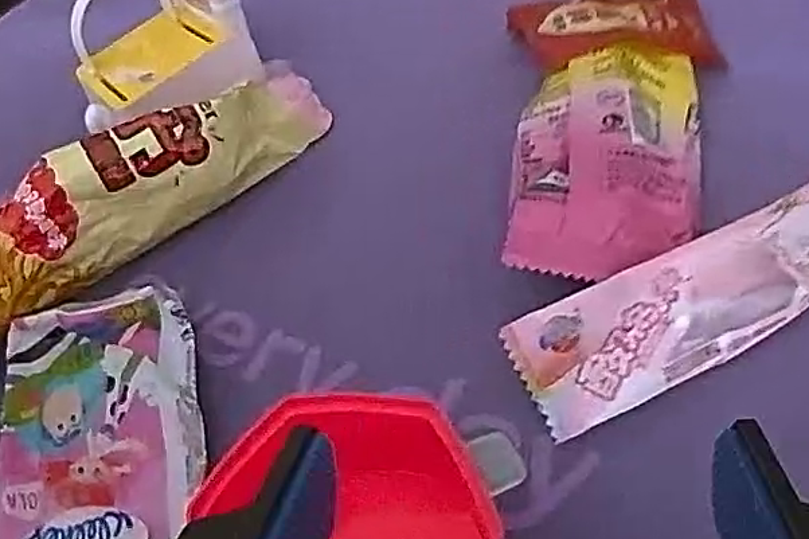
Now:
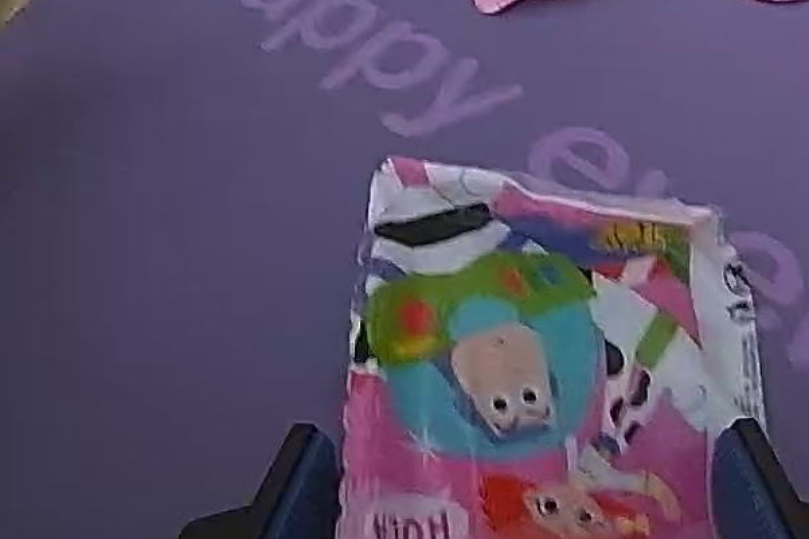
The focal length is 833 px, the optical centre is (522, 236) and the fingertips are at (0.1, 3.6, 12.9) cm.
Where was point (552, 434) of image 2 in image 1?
[82, 433]
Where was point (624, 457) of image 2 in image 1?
[117, 433]
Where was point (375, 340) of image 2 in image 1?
[11, 415]
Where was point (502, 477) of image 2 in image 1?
[58, 461]
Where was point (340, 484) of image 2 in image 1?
[7, 482]
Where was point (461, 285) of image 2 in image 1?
[49, 373]
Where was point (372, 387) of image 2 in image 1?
[9, 437]
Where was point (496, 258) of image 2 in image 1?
[65, 353]
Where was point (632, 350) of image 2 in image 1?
[119, 375]
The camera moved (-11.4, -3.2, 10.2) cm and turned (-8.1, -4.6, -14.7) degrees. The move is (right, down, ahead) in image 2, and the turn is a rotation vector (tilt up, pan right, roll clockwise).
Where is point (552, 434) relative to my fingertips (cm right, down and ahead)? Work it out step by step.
In image 1: (82, 433)
Lens distortion: too large to triangulate
Estimated depth ≈ 11.4 cm
Right of the camera = (x - centre x) · depth / focal length = (552 - 522) · 11.4 / 833 = 0.4 cm
Down from the camera = (y - centre y) · depth / focal length = (434 - 236) · 11.4 / 833 = 2.7 cm
From the fingertips = (right, down, depth) - fingertips = (0.4, 2.7, 11.4) - (0.1, 3.6, 12.9) = (0.3, -0.9, -1.5) cm
Between the fingers? maybe
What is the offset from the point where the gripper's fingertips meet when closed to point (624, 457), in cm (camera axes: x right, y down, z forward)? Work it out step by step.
In image 1: (117, 433)
Lens distortion: too large to triangulate
Estimated depth ≈ 11.3 cm
Right of the camera = (x - centre x) · depth / focal length = (624 - 522) · 11.3 / 833 = 1.4 cm
Down from the camera = (y - centre y) · depth / focal length = (457 - 236) · 11.3 / 833 = 3.0 cm
From the fingertips = (right, down, depth) - fingertips = (1.4, 3.0, 11.3) - (0.1, 3.6, 12.9) = (1.3, -0.6, -1.6) cm
Between the fingers? yes
